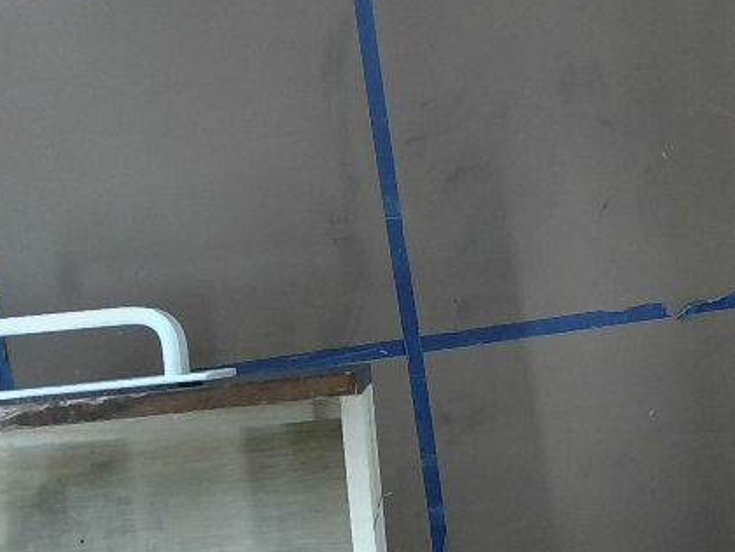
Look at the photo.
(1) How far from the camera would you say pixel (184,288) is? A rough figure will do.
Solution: Approximately 19 in.
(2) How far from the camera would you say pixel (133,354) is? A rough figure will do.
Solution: Approximately 20 in.
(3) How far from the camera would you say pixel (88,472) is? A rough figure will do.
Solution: Approximately 15 in.
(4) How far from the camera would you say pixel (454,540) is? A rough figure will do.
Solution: Approximately 19 in.
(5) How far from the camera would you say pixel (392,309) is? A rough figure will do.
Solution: Approximately 19 in.
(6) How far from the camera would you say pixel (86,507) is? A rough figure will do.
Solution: Approximately 15 in.
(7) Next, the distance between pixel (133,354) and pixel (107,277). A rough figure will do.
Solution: Best guess: 2 in.
